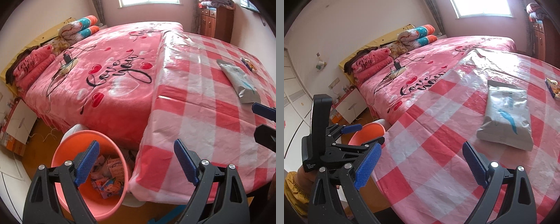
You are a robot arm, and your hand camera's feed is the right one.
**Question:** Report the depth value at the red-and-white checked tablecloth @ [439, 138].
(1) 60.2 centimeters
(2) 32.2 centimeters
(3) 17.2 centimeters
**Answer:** (3)

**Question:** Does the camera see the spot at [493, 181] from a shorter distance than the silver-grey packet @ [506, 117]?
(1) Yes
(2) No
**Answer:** (1)

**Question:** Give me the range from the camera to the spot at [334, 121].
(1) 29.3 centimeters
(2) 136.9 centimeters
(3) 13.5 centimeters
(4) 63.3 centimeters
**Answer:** (2)

